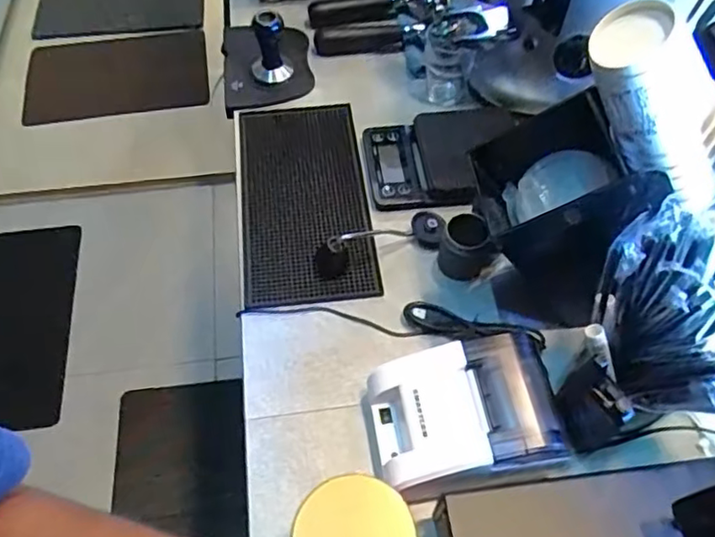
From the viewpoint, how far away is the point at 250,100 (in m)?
0.839

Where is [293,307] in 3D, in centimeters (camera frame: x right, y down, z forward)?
(-6.8, 4.2, 65.8)

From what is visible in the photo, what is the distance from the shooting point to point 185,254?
180.5 centimetres

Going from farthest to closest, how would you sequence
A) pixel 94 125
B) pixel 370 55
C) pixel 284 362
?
1. pixel 94 125
2. pixel 370 55
3. pixel 284 362

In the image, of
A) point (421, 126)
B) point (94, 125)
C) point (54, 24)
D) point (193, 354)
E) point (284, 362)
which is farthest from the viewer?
point (54, 24)

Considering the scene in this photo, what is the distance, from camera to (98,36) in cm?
228.5

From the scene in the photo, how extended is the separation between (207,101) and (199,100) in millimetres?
31

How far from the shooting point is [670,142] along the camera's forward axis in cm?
45.1

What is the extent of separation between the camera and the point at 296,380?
609mm

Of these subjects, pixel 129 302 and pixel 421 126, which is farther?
pixel 129 302

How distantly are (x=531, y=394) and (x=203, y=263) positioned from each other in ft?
4.682

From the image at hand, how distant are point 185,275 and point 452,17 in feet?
3.988

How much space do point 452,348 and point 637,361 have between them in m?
0.150

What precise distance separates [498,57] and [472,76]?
4.1 centimetres

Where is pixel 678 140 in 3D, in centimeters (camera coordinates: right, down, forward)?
(23.5, -9.4, 44.9)

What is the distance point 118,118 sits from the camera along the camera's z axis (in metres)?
2.014

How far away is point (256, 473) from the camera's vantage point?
0.550 m

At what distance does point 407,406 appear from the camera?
53.1 centimetres

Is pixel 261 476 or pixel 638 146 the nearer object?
pixel 638 146

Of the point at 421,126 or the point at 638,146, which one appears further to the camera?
the point at 421,126

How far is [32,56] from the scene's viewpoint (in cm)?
226.0

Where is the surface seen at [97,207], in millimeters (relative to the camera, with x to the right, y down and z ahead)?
(-775, -181, 1824)

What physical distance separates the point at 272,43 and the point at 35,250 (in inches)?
52.72
